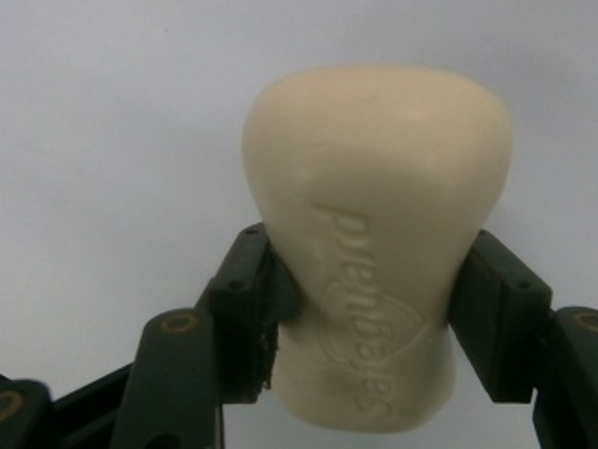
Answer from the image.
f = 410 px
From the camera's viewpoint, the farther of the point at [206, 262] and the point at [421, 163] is the point at [206, 262].
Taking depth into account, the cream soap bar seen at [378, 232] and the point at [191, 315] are 37 millimetres apart.
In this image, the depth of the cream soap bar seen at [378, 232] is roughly 76 millimetres.
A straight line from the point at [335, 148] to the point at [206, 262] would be 89 millimetres long.
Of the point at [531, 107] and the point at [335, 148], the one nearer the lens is the point at [335, 148].
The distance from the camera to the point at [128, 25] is 134 millimetres.
